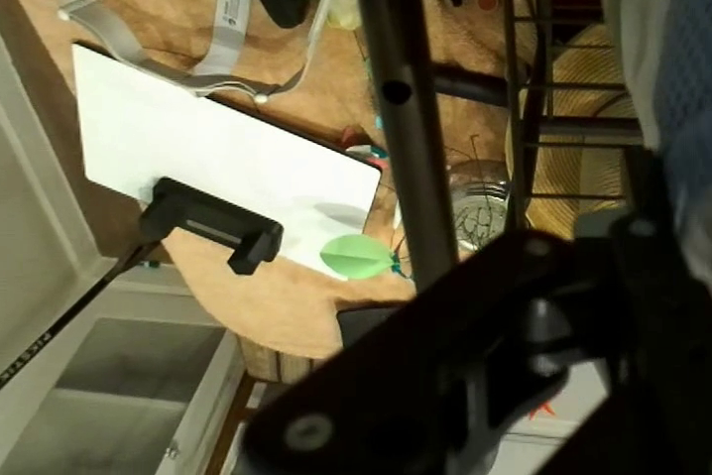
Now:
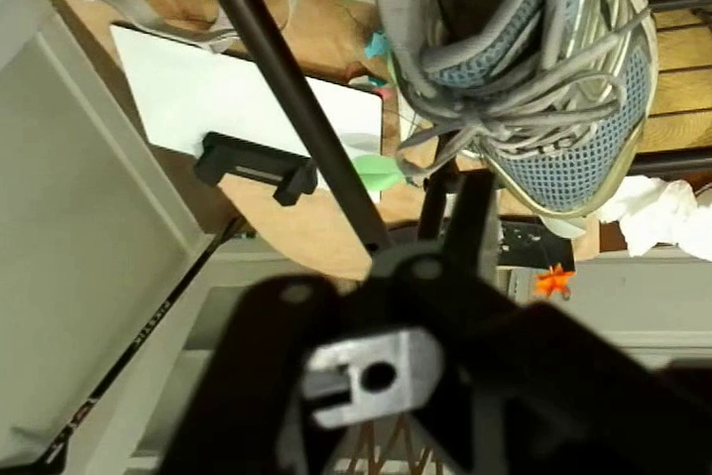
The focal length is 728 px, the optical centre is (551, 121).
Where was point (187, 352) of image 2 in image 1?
[59, 392]
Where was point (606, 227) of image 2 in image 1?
hidden
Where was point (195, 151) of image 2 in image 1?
[142, 196]
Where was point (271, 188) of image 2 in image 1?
[224, 250]
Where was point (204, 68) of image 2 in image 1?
[177, 109]
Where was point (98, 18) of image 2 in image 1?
[61, 34]
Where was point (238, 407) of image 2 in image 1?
on the gripper
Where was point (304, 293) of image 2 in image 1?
on the gripper
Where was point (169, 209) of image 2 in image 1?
[66, 226]
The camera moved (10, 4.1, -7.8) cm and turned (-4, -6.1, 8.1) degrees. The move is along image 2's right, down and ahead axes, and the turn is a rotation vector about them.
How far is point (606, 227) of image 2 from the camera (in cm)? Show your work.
Match in image 1: hidden, so can't triangulate
Depth by eye ≈ 98.1 cm
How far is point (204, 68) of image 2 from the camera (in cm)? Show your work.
Match in image 1: (177, 109)
Lens distortion: small
With the camera's turn undone = (177, 109) rotated by (4, 6.1, -8.1) degrees = (268, 105)
Shift in x = 268 - 204 = 64 px
Pixels from centre = 268 - 551 = -283 px
Depth = (focal length × move right - pixels from centre × move ahead) / shift = (728 × 10 - (-283) × (-7.8)) / 64 = (7280 - 2207.4) / 64 = 5072.6 / 64 = 79.3 cm
